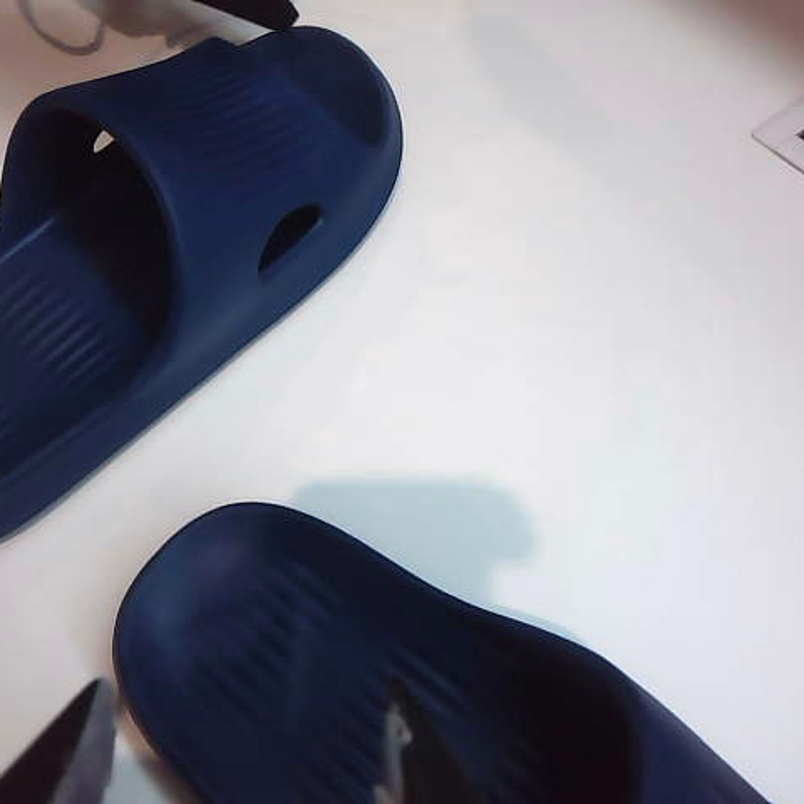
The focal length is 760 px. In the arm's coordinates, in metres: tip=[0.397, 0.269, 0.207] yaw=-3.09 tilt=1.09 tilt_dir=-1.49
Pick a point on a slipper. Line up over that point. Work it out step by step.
Slipper: pixel (146, 252)
Spot straight below the gripper: (322, 786)
Error right in the picture ≈ -0.076 m
Error up in the picture ≈ 0.195 m
Picture right, in the arm's axes = (cos(yaw), sin(yaw)) = (cos(-3.09), sin(-3.09)) = (-0.999, -0.052)
Picture up, in the arm's axes = (-sin(yaw), cos(yaw)) = (0.052, -0.999)
Move = error right × picture right + error up × picture up = -0.076 × (-0.999, -0.052) + 0.195 × (0.052, -0.999) = (0.086, -0.191) m
Goal = tip + move = (0.397, 0.269) + (0.086, -0.191) = (0.483, 0.078) m
Distance to move = √(0.086² + (-0.191)²) = 0.209 m
Lined up to begin with (within 0.02 m)? 0.209 ≥ 0.02, so no
